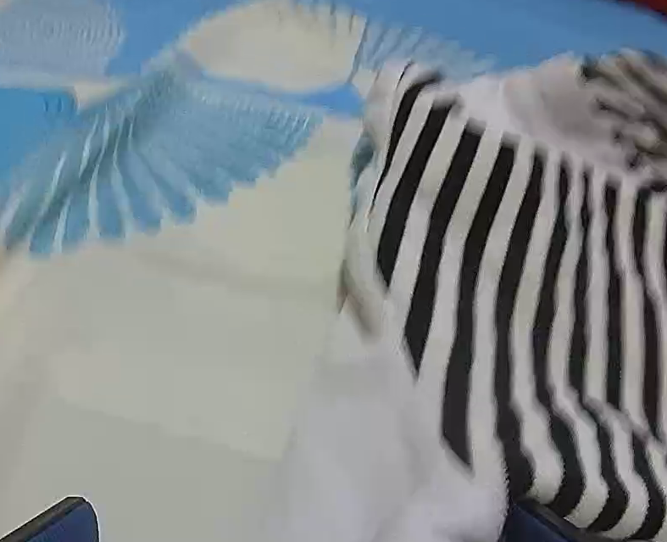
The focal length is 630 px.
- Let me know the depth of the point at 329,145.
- It's about 32.4 cm away.
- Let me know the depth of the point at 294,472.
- It's about 18.3 cm away.
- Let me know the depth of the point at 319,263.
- It's about 26.0 cm away.
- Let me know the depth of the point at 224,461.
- It's about 19.1 cm away.
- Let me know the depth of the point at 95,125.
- It's about 31.7 cm away.
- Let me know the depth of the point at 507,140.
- It's about 29.9 cm away.
